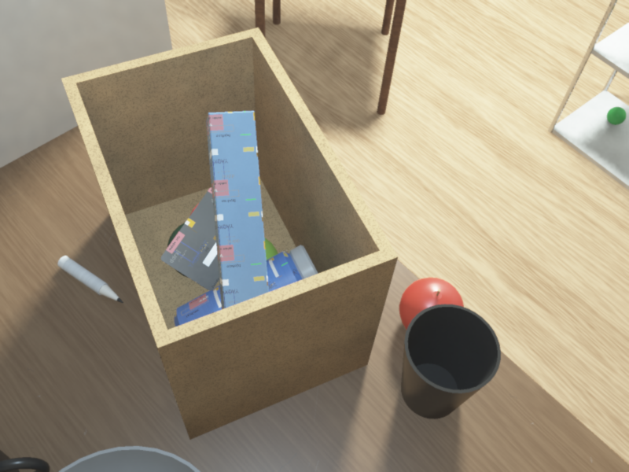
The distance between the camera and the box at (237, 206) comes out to 0.56 m.
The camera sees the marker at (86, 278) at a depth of 0.75 m.
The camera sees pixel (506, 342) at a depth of 1.72 m.
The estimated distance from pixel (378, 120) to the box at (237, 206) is 1.62 m.
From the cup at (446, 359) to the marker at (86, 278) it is 0.40 m.
